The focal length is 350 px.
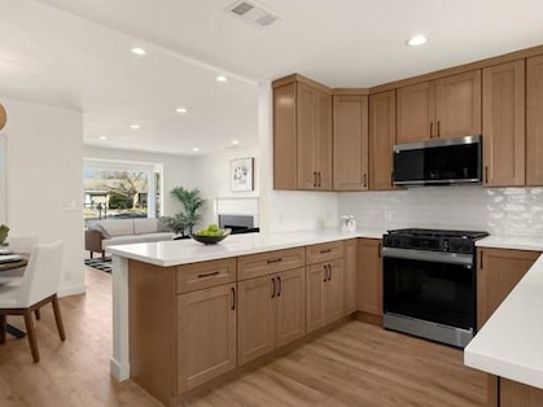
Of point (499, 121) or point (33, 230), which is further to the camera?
point (33, 230)

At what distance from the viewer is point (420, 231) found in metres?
3.33

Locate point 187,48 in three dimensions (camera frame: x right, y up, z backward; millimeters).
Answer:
(-668, 1222, -2747)

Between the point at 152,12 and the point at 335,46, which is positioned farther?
the point at 335,46

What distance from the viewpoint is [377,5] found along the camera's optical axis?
2.17 metres

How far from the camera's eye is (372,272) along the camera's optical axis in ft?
11.4

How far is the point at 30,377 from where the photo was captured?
2.42m

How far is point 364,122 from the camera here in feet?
12.4

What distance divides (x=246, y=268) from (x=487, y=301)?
1.92 meters

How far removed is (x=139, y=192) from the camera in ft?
30.2

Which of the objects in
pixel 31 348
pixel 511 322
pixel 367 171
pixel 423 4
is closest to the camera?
pixel 511 322

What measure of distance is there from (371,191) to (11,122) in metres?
4.27

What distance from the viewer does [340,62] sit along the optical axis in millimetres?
3081

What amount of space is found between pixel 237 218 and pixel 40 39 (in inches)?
252

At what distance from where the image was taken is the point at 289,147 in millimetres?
3413

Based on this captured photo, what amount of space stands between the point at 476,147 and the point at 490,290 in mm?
1211

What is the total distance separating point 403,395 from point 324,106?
2.71 metres

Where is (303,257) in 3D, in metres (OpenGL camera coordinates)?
(0.27, -0.45, -2.94)

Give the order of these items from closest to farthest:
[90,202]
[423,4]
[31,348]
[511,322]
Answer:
[511,322]
[423,4]
[31,348]
[90,202]

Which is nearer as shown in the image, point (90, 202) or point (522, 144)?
point (522, 144)

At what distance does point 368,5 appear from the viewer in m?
2.17

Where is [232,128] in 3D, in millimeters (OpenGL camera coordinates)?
(-694, 1317, -6167)

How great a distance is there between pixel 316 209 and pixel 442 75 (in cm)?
181
